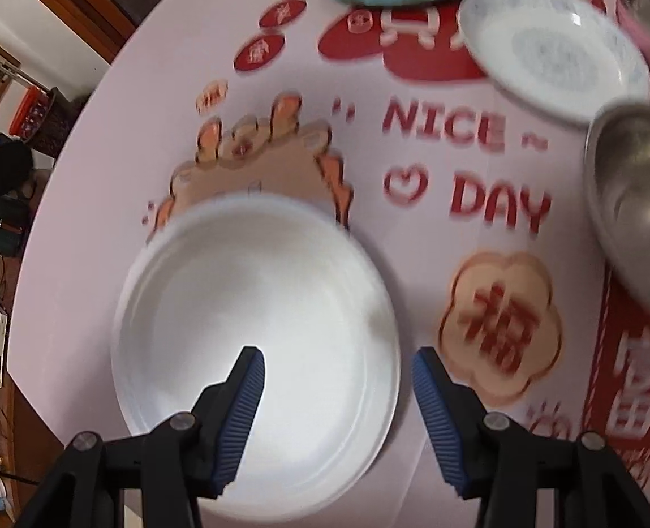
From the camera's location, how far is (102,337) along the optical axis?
276 millimetres

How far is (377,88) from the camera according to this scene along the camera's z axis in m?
0.253

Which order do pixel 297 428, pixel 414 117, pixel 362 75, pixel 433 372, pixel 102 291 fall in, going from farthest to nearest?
1. pixel 102 291
2. pixel 362 75
3. pixel 414 117
4. pixel 297 428
5. pixel 433 372

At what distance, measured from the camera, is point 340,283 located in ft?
0.674

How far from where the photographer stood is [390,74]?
25.3 centimetres

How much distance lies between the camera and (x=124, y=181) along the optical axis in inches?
12.36

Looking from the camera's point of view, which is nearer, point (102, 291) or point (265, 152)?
point (265, 152)

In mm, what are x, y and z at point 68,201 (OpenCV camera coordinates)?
(-328, -79, 346)

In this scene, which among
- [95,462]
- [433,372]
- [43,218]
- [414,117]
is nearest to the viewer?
[95,462]

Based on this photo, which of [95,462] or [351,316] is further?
[351,316]

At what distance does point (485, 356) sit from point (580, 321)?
6.9 cm

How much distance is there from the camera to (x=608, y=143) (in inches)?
6.16

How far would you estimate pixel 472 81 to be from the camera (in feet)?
0.761

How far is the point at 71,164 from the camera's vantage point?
0.366m

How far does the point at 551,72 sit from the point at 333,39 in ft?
0.662

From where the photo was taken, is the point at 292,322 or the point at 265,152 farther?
the point at 265,152

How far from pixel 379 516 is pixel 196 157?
32.2 centimetres

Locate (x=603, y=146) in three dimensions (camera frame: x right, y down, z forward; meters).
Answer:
(0.175, -0.075, 0.156)

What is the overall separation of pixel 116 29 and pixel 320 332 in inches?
50.36

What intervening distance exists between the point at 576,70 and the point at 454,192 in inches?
6.86

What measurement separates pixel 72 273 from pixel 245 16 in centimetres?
36.0

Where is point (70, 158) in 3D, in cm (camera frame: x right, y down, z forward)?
(-35.8, -14.6, 37.2)

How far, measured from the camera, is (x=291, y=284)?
22.6 cm
